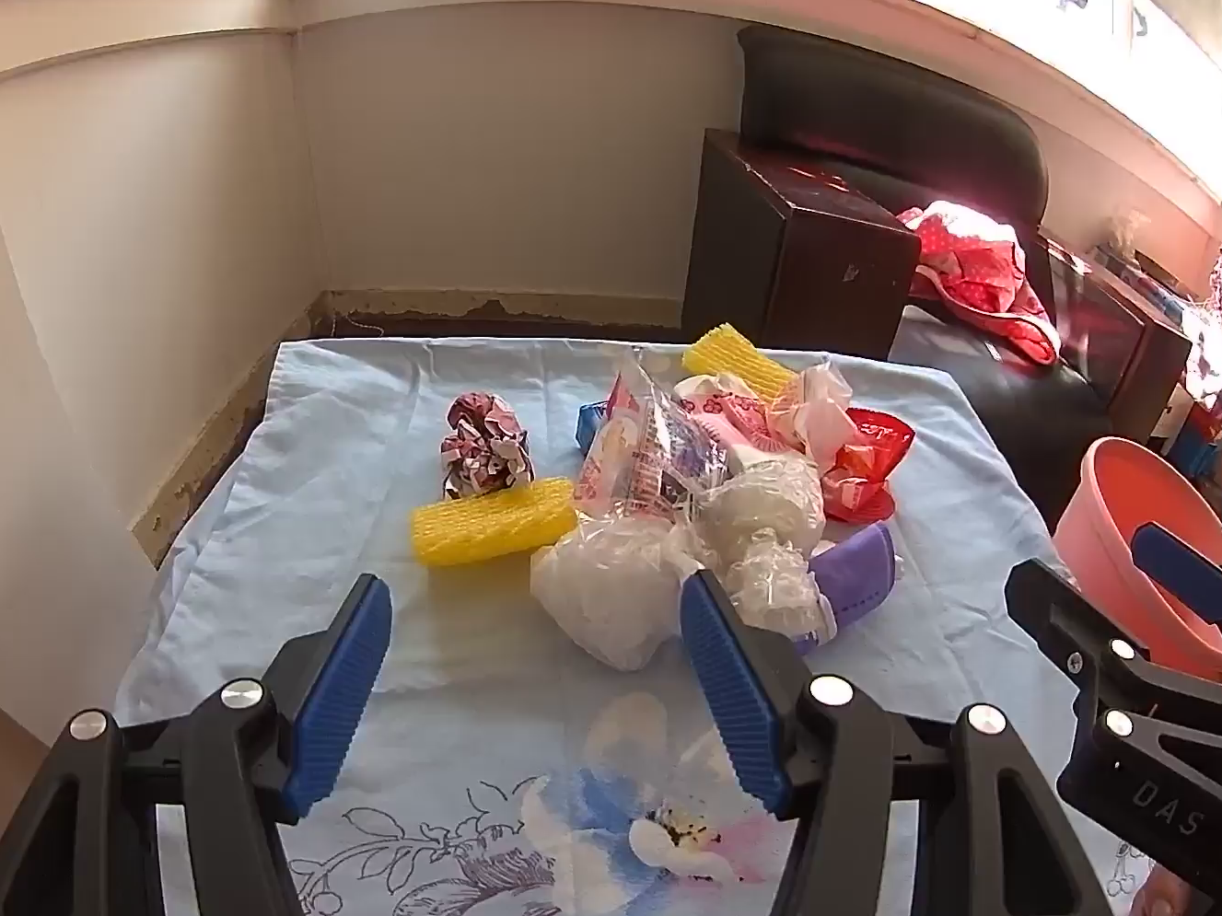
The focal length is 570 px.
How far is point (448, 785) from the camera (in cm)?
17.8
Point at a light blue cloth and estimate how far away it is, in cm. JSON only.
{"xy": [515, 826], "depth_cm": 16.6}
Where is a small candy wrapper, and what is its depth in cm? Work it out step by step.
Location: (484, 451)
Edges: (440, 450), (526, 433)
Apparent span = sqrt((526 - 440)^2 + (450 - 433)^2) = 88 px
Real span ≈ 4.5 cm
Depth = focal length * real span / apparent span = 570 * 4.5 / 88 = 29.1 cm
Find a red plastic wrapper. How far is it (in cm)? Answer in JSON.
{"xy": [857, 497], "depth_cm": 27.3}
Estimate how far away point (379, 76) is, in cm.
106.8
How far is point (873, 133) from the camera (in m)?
0.88
